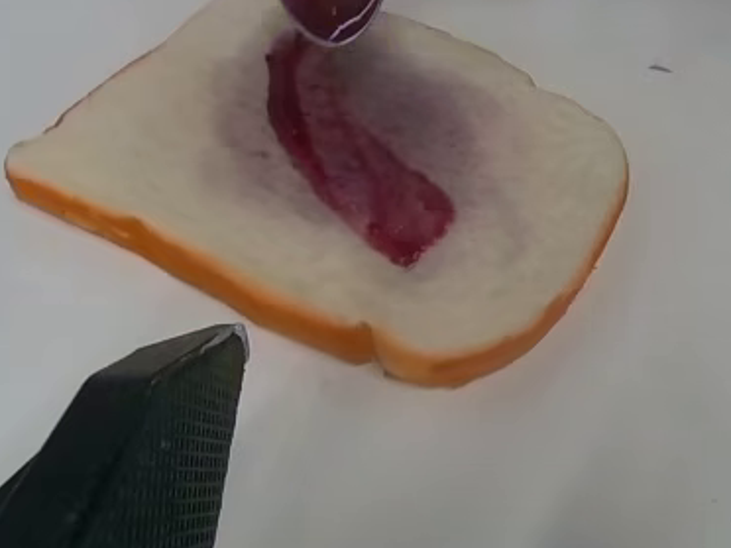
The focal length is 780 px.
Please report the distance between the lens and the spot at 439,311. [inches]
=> around 6.8 in
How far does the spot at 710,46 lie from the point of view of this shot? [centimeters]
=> around 24.7 cm
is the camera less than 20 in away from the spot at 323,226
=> yep
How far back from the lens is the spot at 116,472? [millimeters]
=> around 68 mm
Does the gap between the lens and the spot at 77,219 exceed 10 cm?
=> yep
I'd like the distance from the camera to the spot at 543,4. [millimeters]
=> around 257 mm
